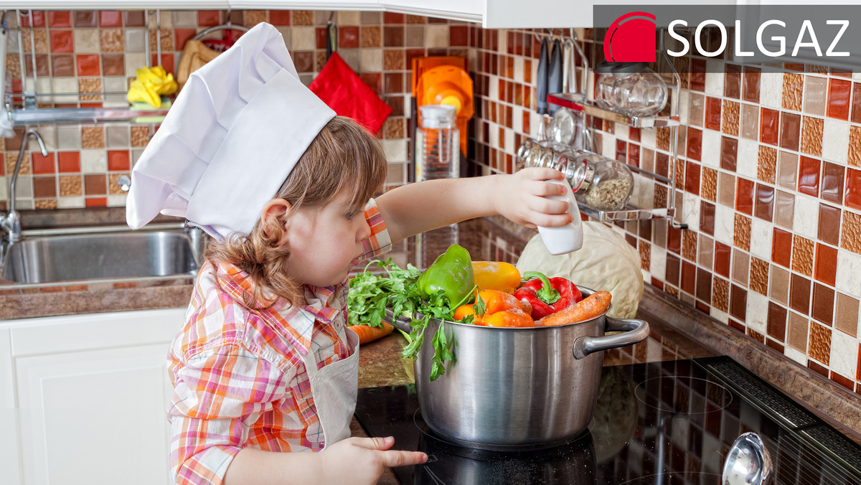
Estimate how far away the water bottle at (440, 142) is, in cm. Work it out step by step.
Endpoints: (436, 104), (436, 179)
Real size ≈ 20.0 cm
Size in the image = 179 - 104 = 75 px
Focal length ≈ 830 px
Depth = focal length · real size / size in the image = 830 · 20.0 / 75 = 221.3 cm
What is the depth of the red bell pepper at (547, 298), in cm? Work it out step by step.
Endpoints: (514, 295), (582, 295)
Real size ≈ 8.5 cm
Size in the image = 582 - 514 = 68 px
Depth = focal length · real size / size in the image = 830 · 8.5 / 68 = 103.8 cm
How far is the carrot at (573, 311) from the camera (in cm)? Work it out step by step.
Endpoints: (536, 326), (608, 291)
Real size ≈ 9.2 cm
Size in the image = √((608 - 536)² + (326 - 291)²) = 80 px
Depth = focal length · real size / size in the image = 830 · 9.2 / 80 = 95.4 cm
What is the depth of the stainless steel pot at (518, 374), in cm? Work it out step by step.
Endpoints: (422, 342), (648, 336)
Real size ≈ 25.3 cm
Size in the image = √((648 - 422)² + (342 - 336)²) = 226 px
Depth = focal length · real size / size in the image = 830 · 25.3 / 226 = 92.9 cm
